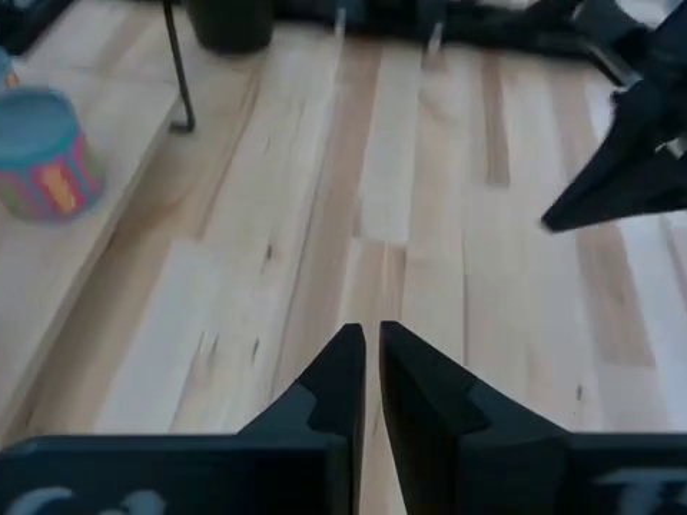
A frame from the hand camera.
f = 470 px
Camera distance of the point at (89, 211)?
11.8 inches.
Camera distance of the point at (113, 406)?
10.7 inches.
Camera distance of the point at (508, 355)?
12.5 inches.
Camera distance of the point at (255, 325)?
12.3 inches.
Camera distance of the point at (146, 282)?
12.7 inches.
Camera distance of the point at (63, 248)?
11.1 inches.
